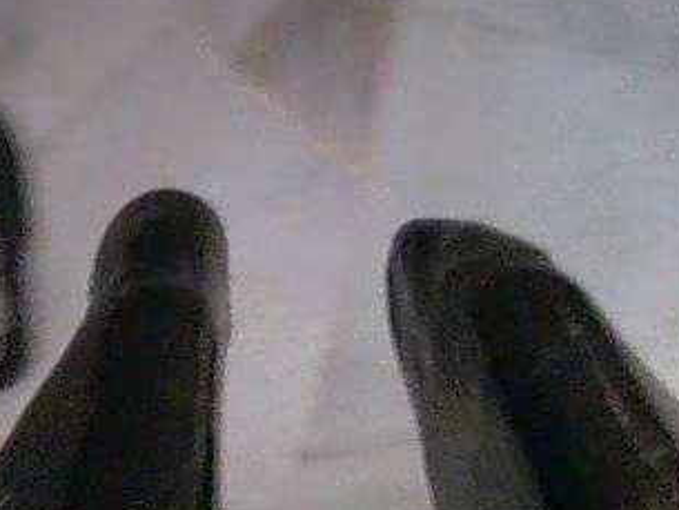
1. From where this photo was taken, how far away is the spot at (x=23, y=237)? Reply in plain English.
The depth is 58.5 cm.
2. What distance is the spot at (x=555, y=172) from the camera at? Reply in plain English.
66.7 cm.
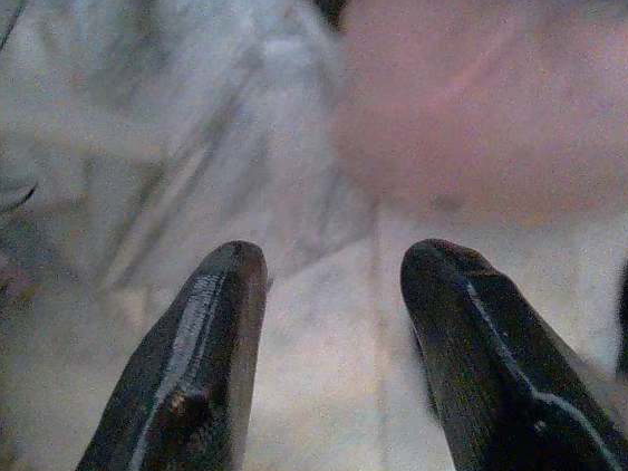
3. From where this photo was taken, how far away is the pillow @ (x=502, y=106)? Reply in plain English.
The depth is 34.1 cm.
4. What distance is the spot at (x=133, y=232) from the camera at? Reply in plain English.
70.3 cm.
